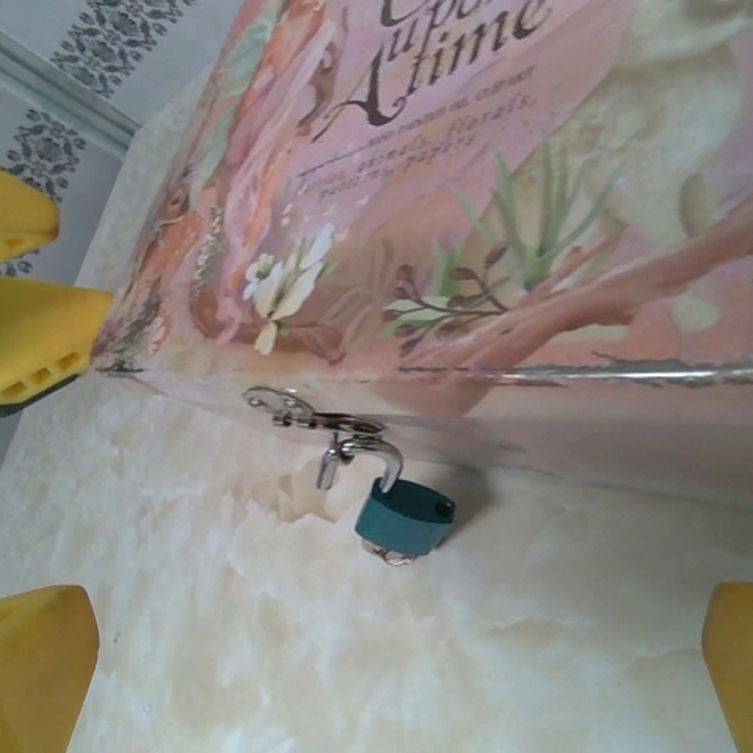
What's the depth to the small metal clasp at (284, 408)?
Measured from the camera, the small metal clasp at (284, 408) is 15.0 centimetres away.

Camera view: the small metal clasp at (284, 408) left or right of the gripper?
To grasp the small metal clasp at (284, 408), the jaws have to slide left.

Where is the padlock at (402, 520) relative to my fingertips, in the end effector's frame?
In the end effector's own frame, reaching the padlock at (402, 520) takes a move of 0.1 centimetres to the right, 3.5 centimetres down and 6.7 centimetres forward.

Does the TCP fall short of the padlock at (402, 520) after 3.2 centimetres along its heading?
Yes.

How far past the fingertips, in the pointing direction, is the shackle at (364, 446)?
Looking down the gripper's axis, the fingertips are behind the shackle at (364, 446) by 6.8 centimetres.

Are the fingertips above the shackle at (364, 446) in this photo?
No.

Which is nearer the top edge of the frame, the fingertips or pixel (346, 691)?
The fingertips are nearer the top of the frame than pixel (346, 691).

